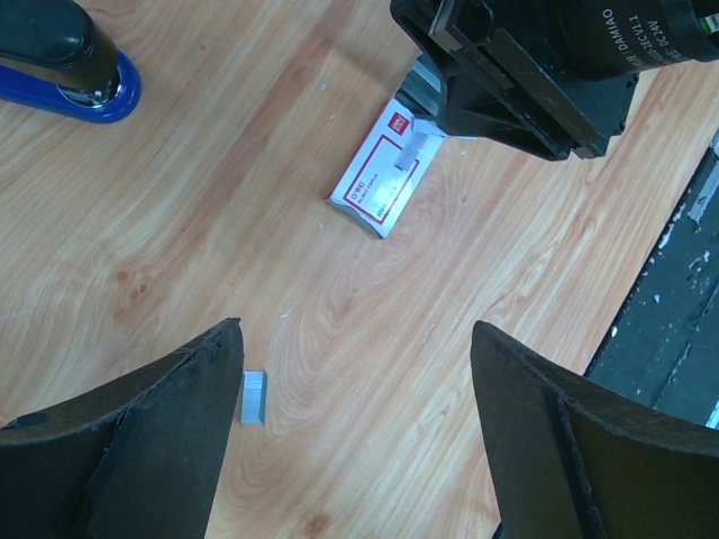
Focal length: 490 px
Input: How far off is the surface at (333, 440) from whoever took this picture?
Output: 28.0 cm
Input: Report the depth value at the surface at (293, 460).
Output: 27.4 cm
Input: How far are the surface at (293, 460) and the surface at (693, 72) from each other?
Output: 38.3 cm
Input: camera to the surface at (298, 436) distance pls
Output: 27.4 cm
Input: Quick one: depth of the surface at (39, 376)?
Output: 23.3 cm
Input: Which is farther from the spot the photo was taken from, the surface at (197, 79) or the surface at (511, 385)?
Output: the surface at (197, 79)
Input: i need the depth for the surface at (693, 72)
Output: 34.9 cm
